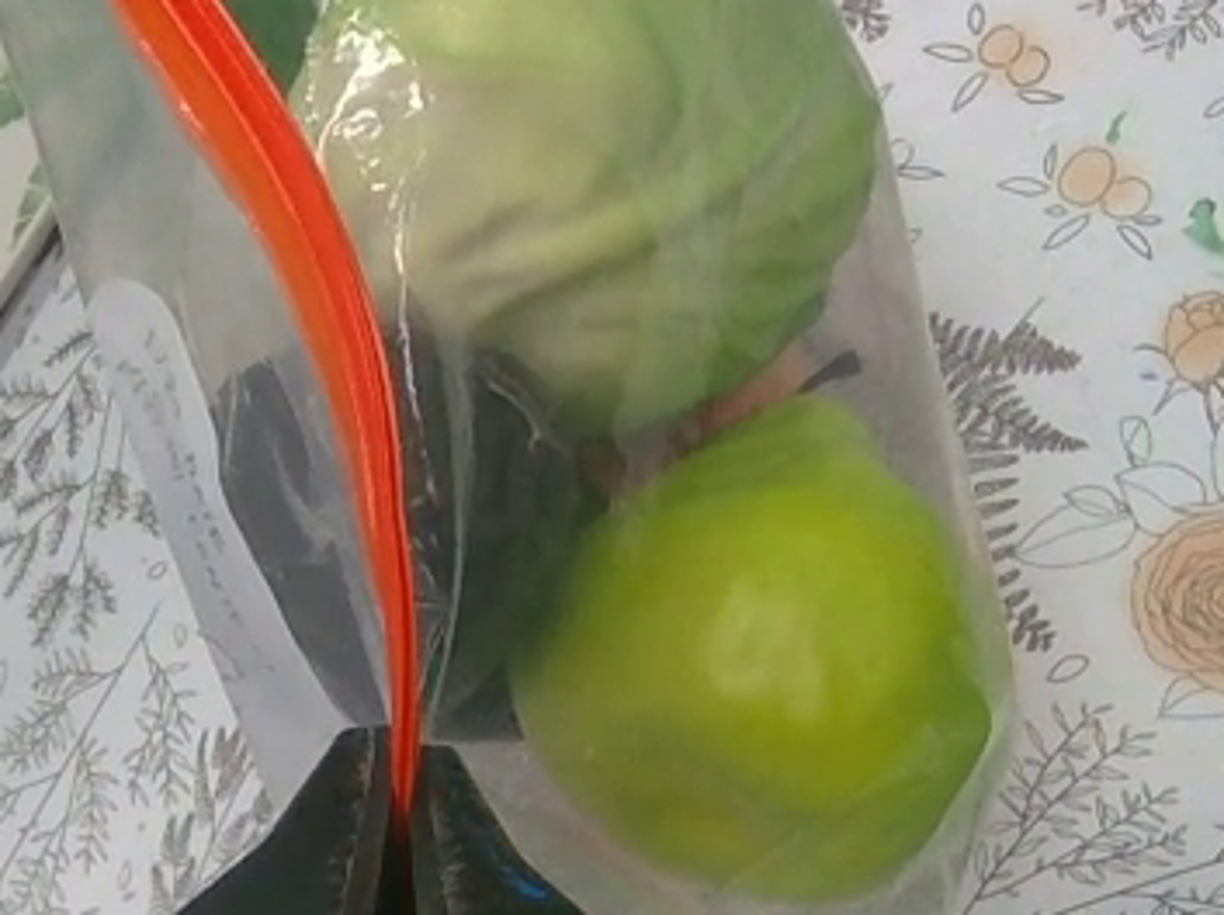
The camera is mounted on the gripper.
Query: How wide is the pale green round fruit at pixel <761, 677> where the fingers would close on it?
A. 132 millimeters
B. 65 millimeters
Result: B
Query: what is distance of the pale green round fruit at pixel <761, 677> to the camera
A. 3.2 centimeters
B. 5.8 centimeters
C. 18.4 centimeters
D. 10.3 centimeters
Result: C
